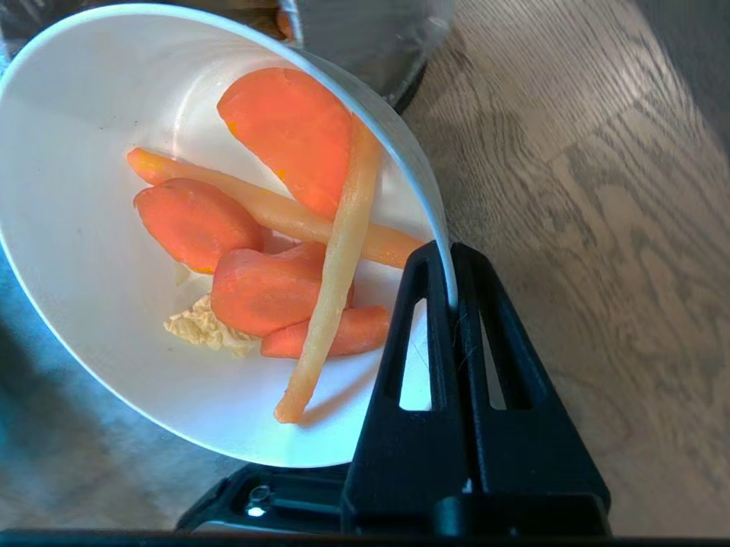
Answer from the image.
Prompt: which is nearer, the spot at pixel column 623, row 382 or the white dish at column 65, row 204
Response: The white dish at column 65, row 204.

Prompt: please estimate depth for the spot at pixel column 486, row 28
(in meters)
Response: 0.490 m.

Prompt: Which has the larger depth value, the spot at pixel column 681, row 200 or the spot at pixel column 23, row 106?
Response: The spot at pixel column 681, row 200.

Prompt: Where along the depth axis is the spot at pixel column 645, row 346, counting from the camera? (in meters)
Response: 0.583 m.

